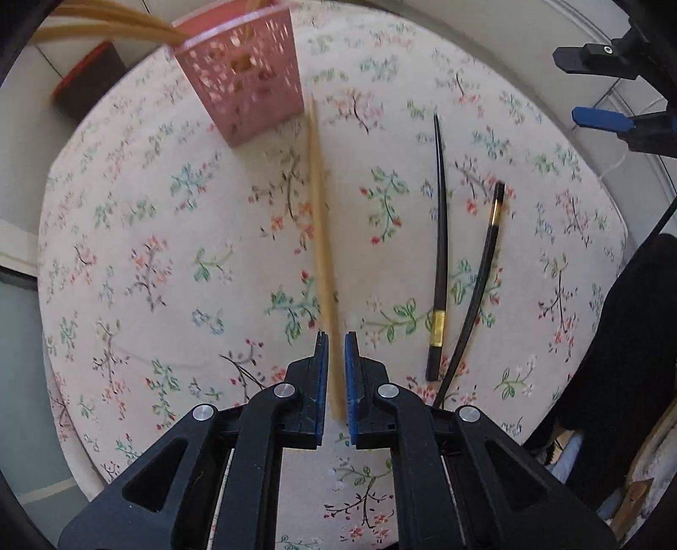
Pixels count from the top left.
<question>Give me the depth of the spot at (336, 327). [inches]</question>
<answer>5.8 in.</answer>
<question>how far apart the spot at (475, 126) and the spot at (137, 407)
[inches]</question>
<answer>14.1 in.</answer>
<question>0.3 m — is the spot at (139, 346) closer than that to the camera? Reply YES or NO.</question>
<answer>YES.</answer>
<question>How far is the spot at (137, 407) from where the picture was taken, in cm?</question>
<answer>13.4 cm.</answer>
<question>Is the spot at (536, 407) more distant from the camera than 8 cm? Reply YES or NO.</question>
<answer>YES.</answer>
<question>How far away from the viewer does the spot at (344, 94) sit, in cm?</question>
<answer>18.4 cm.</answer>
